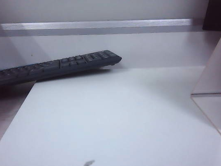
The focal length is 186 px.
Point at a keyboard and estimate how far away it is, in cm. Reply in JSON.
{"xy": [44, 70], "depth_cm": 43.1}
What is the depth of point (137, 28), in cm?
52.1
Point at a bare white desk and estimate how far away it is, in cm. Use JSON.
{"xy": [109, 123], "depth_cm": 29.9}
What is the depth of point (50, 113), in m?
0.328
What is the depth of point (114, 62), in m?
0.449
